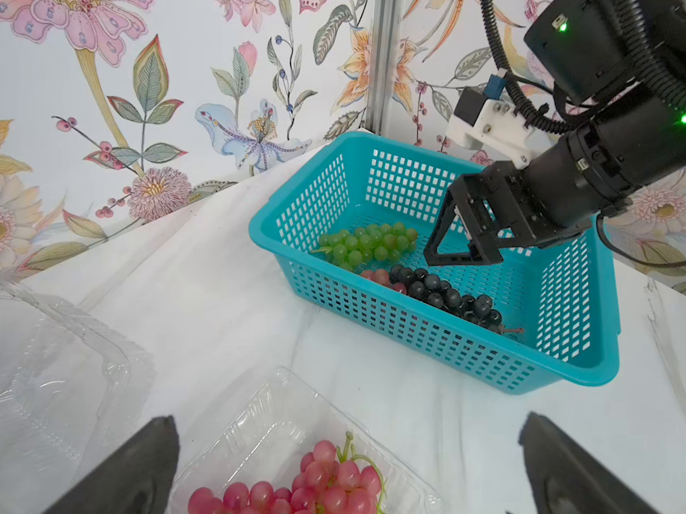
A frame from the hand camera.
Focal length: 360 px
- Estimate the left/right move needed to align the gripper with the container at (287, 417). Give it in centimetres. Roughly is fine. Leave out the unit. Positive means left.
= +6
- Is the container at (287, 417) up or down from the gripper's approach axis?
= down
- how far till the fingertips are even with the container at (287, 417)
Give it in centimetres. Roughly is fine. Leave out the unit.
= 17
